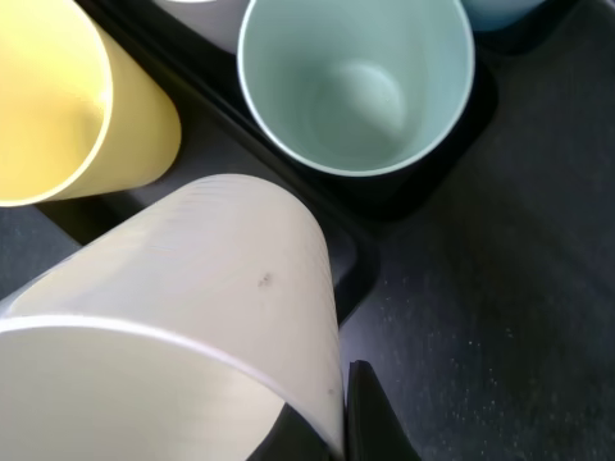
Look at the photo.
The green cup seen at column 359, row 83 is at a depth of 8.4 inches.
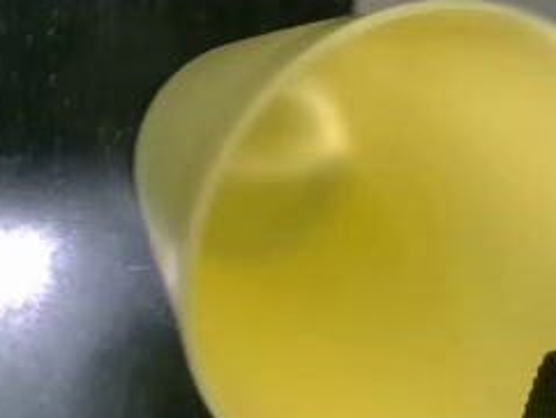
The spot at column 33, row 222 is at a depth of 6.8 inches.
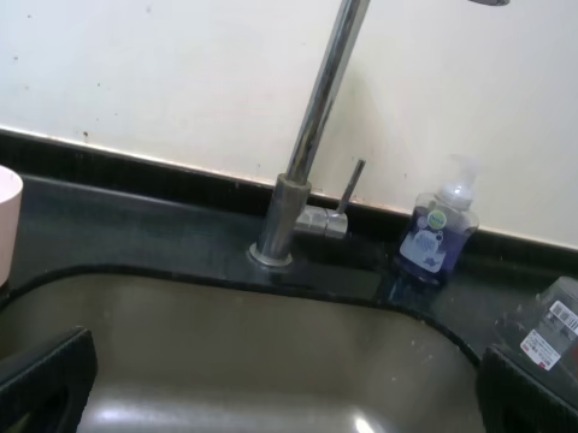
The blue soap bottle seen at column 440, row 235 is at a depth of 18.8 inches.
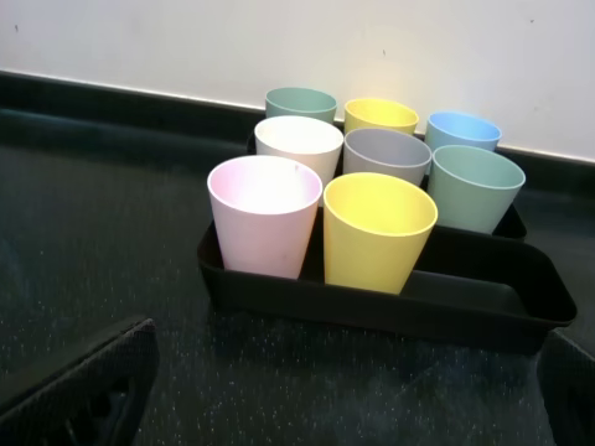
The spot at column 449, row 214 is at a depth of 13.0 inches.
